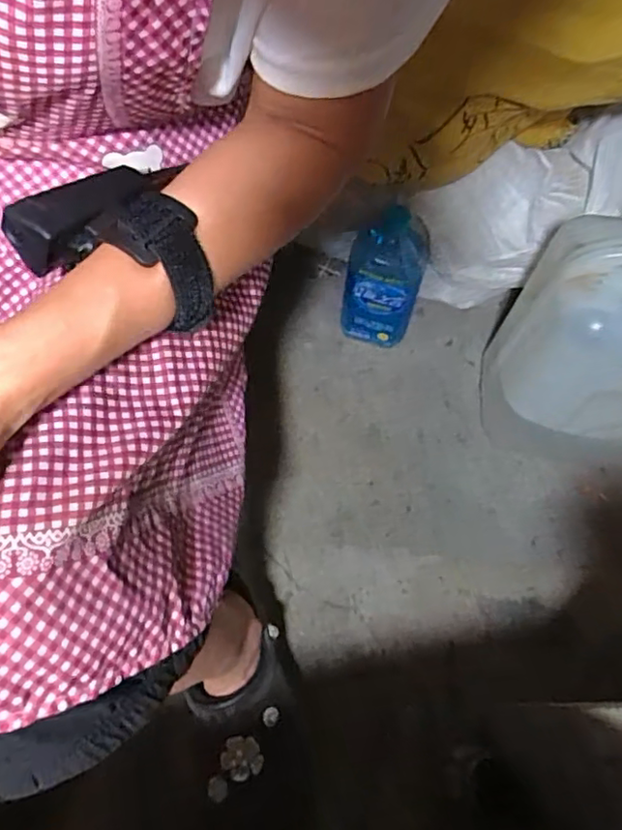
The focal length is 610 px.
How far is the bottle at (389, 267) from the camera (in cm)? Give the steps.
Endpoints: (403, 206), (364, 341)
Real span ≈ 17.6 cm
Span in the image = √((403 - 364)² + (341 - 206)²) = 141 px
Depth = focal length · real span / span in the image = 610 · 17.6 / 141 = 76.1 cm
